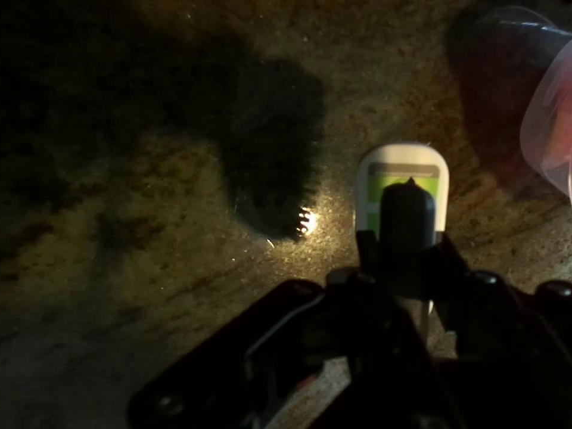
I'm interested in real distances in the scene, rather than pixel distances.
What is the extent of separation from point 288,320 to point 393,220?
6.6 centimetres

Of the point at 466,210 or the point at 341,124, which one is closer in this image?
the point at 341,124

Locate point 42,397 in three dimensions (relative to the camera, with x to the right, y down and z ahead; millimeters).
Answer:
(-146, 110, 276)

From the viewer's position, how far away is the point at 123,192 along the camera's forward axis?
0.256 m

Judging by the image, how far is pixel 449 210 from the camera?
0.314 m

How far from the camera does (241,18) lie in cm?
24.6

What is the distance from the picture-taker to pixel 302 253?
0.965 feet

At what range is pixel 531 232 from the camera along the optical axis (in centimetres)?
34.0

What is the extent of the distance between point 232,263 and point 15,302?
0.398ft

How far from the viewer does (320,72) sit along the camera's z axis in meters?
0.265

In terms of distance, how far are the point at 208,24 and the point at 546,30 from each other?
232 mm

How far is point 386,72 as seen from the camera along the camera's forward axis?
27.5 centimetres

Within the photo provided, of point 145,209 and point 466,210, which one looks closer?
point 145,209

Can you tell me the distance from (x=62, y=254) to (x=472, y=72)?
281 millimetres

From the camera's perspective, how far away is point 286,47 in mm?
256

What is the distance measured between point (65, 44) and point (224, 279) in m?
0.156

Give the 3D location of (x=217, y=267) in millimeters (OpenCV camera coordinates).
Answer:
(-43, 34, 282)

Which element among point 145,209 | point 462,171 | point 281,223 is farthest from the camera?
point 462,171

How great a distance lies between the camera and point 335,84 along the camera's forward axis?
26.9 centimetres

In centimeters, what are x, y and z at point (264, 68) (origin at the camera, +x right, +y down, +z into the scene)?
(-1.2, -8.5, 25.6)

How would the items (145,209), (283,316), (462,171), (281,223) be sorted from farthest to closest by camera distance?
(462,171)
(281,223)
(145,209)
(283,316)

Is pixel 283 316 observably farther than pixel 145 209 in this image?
No

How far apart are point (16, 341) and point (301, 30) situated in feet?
0.799
